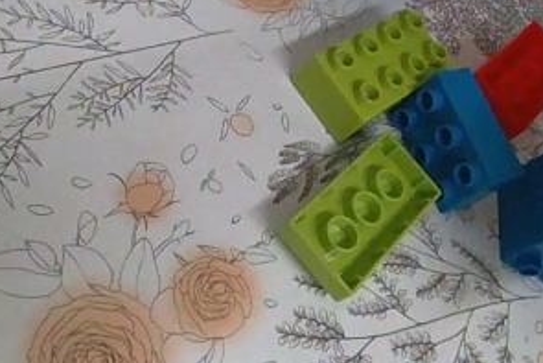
Report the longest visible dimension of the blue lego at (451, 135). Reply in plain English.
Answer:
around 0.05 m
How wide is the blue lego at (451, 135), for grasping purposes? Reply in plain English.
Answer:
My estimate is 0.03 m.
What depth would a depth sensor at the camera report for the blue lego at (451, 135)? Reply in plain English.
Answer:
0.27 m from the camera.
Give your best guess for how wide the green brick at (350, 227) is. Reply in plain English.
Answer:
About 0.03 m.
